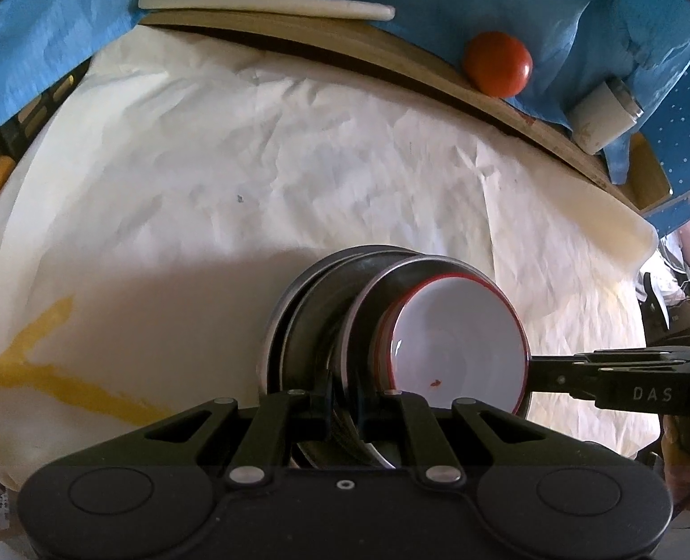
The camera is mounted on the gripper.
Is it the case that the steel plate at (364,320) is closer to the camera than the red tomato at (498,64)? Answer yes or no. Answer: Yes
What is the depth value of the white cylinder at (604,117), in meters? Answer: 0.276 m
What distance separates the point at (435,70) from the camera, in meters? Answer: 0.263 m
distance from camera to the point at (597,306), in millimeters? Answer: 329 mm
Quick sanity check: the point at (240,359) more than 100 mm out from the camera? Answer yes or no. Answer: Yes
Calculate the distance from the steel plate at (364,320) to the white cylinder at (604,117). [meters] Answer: 0.394 m
